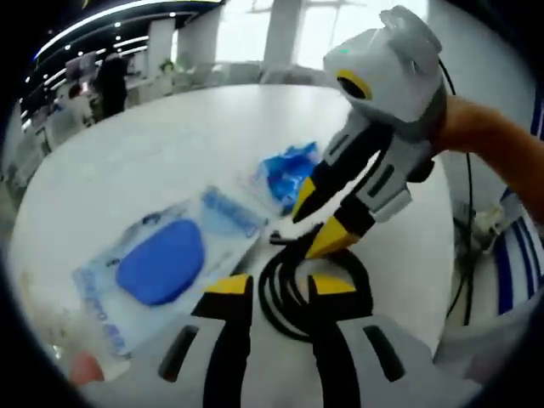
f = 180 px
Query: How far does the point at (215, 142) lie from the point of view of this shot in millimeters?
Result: The point at (215, 142) sits about 336 millimeters away.
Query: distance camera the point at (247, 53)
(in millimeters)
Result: It's about 2581 millimeters away.
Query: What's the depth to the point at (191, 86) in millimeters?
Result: About 2127 millimeters.
